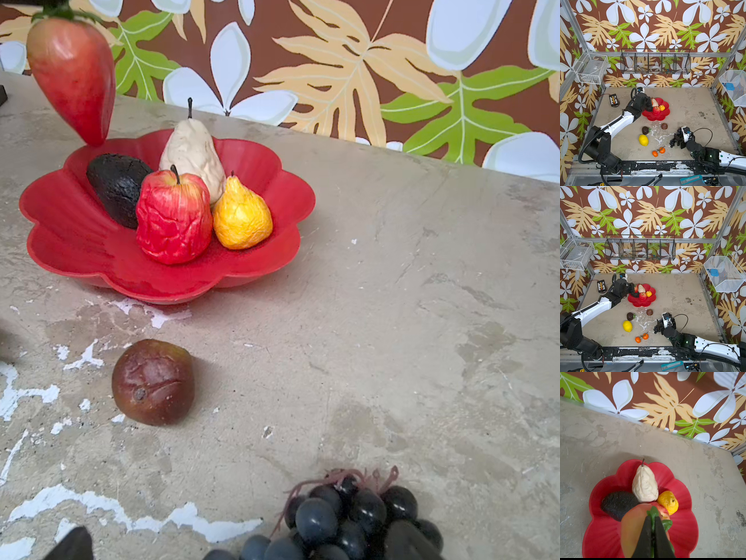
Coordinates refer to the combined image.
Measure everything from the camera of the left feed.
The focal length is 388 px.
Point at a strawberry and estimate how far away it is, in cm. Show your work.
Position in the image: (73, 76)
Endpoints: (45, 94), (110, 50)
Span in the image = sqrt((110 - 45)**2 + (94 - 50)**2) = 78 px
Actual span ~ 5.1 cm
Distance = focal length * actual span / span in the image = 388 * 5.1 / 78 = 25.4 cm
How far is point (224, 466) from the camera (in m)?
0.241
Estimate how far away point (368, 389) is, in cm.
28.1
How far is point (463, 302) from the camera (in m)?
0.343
